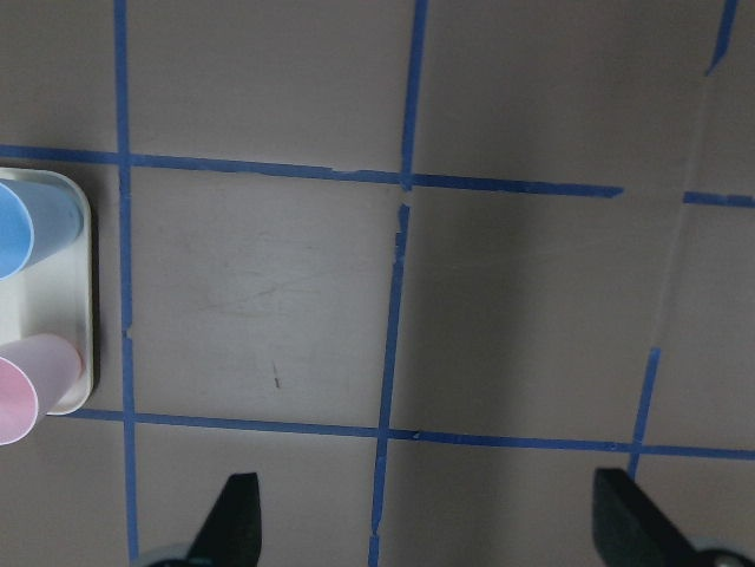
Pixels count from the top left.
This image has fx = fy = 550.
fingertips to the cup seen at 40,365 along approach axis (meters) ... 0.27
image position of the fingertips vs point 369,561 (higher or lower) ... higher
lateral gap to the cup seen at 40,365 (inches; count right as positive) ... -11
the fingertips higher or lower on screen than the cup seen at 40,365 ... lower
